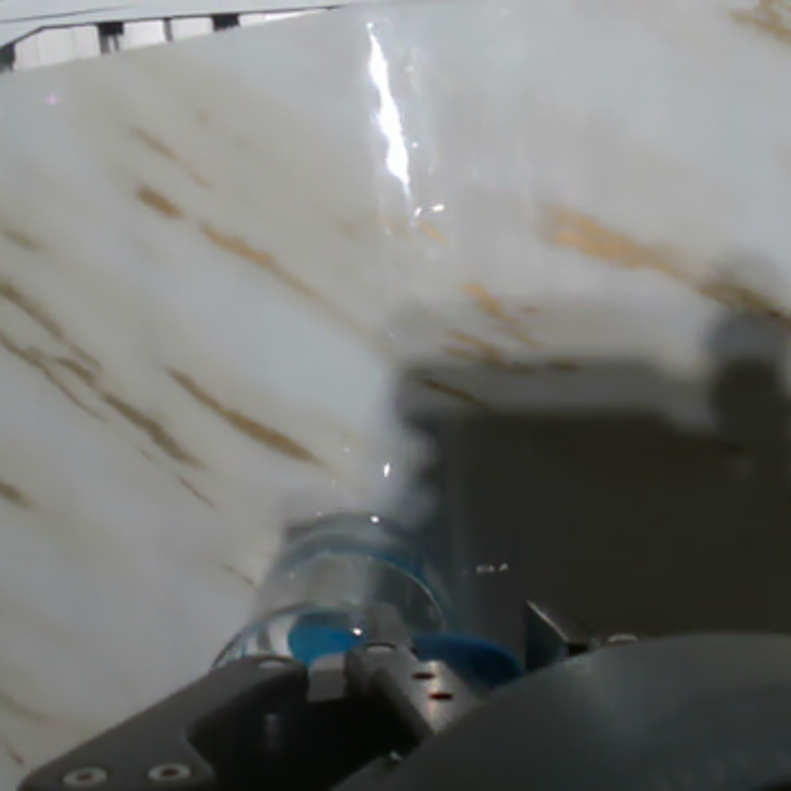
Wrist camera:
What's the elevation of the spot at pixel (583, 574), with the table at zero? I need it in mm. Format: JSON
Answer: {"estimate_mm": 0}
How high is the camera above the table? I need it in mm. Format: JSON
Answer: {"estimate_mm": 388}
